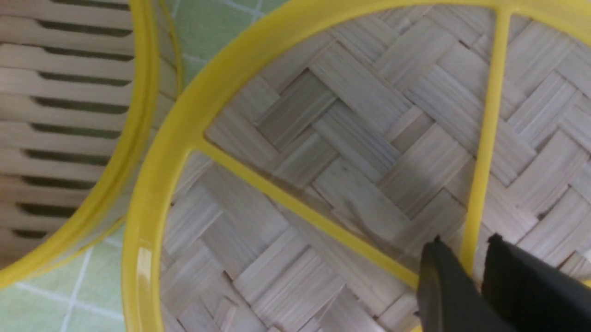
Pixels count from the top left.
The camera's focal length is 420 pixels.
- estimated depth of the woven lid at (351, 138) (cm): 14.4
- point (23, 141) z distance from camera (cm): 24.0
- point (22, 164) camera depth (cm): 23.9
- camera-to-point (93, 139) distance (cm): 24.1
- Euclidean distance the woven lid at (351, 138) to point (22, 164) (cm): 20.1
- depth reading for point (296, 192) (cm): 14.6
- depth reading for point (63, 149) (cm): 24.0
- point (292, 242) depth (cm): 14.5
